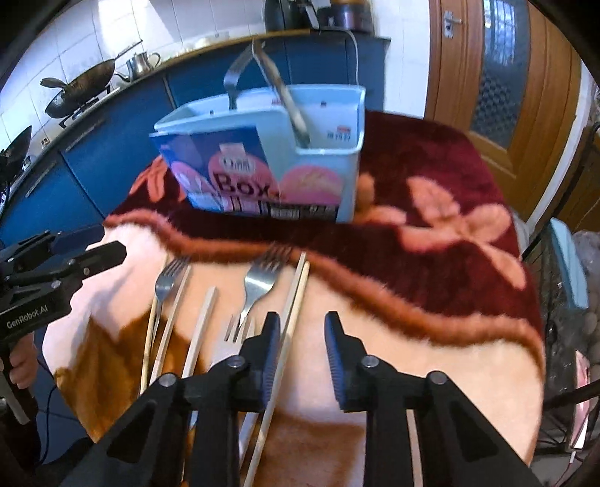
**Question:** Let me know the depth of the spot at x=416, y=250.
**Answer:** 17.4 centimetres or so.

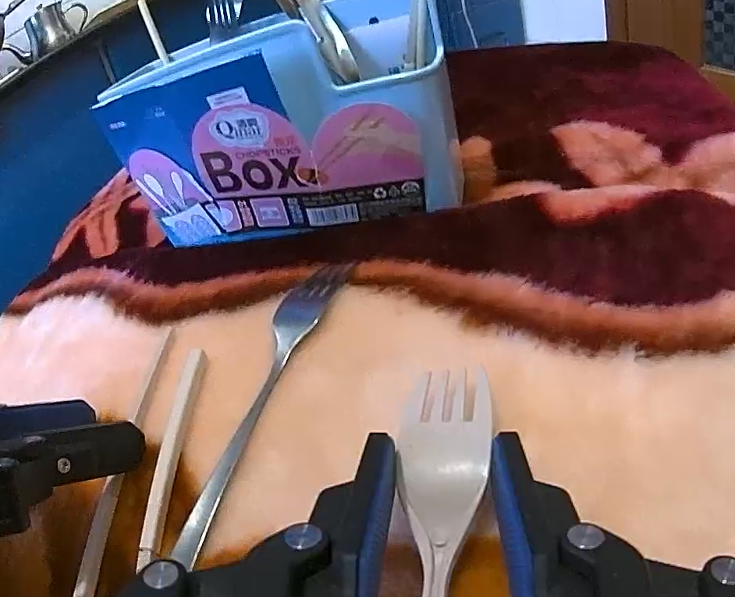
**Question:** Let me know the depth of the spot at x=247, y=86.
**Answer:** 18.9 centimetres or so.

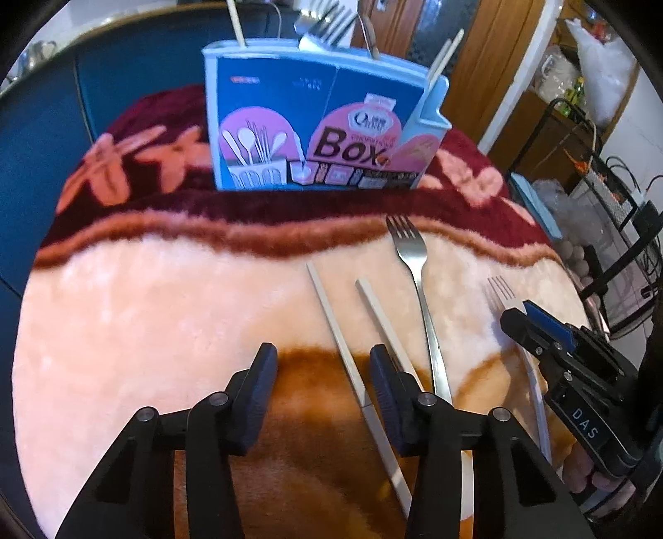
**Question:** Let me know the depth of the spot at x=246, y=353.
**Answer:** 12.2 centimetres or so.

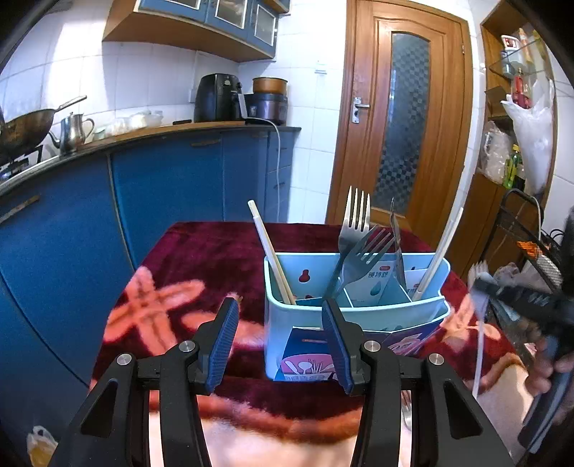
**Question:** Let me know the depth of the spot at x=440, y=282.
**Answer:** 20.0 centimetres or so.

